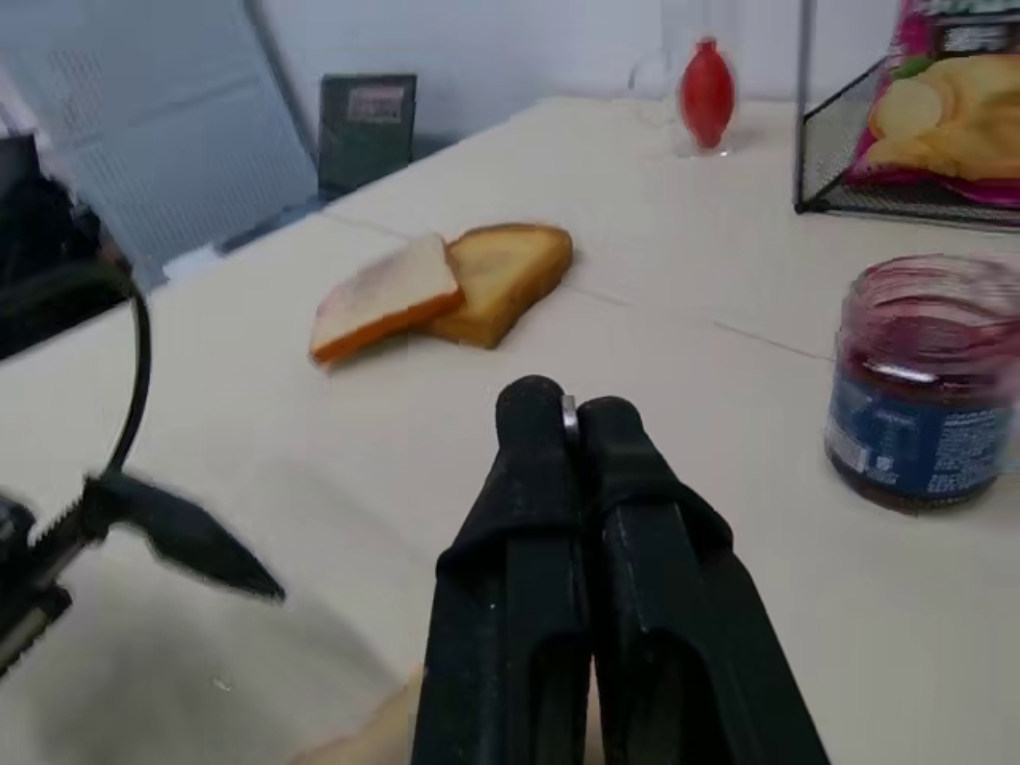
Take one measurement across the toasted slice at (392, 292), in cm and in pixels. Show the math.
Actual size ≈ 10.2 cm
Endpoints: (315, 326), (450, 267)
Apparent size = √((450 - 315)² + (326 - 267)²) = 147 px
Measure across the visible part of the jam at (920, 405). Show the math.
Actual size ≈ 9.5 cm
Endpoints: (907, 510), (941, 255)
Apparent size = √((941 - 907)² + (510 - 255)²) = 257 px
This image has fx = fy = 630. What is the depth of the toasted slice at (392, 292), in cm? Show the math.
Distance = focal length · actual size / apparent size = 630 · 10.2 / 147 = 43.7 cm
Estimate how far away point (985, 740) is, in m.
0.173
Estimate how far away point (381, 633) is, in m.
0.245
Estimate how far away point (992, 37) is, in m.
0.336
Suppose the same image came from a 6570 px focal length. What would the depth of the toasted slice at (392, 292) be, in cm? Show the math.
Distance = focal length · actual size / apparent size = 6570 · 10.2 / 147 = 455.9 cm
